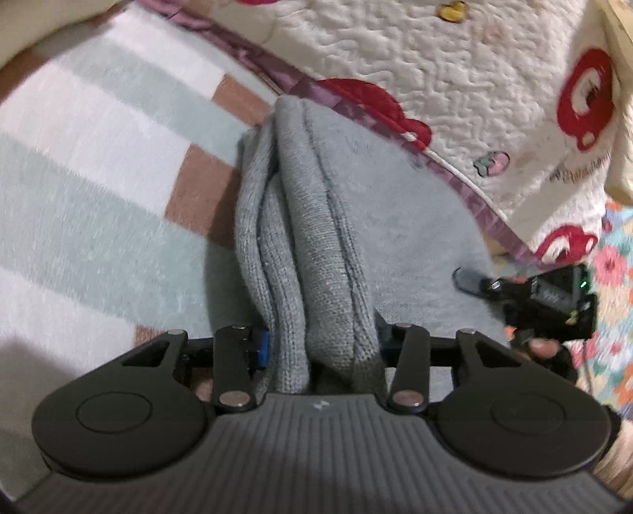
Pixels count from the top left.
(1) Length of the straight line joining the surface at <490, 467> and the surface at <378, 74> in inches? Number only.
Solution: 15.2
(2) Is a grey knit sweater visible?
Solution: yes
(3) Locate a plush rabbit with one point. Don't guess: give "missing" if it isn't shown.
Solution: missing
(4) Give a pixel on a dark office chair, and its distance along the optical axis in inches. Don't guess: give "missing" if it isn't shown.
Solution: missing
(5) Between the surface at <227, 368> and the bear quilt seen at <474, 99>, how far is it in inches? Number only. Don't guess: give "missing" if it isn't shown.
Solution: 17.5
(6) How much distance separates the camera from the surface at <471, 357> in inches? Number only.
Solution: 3.0
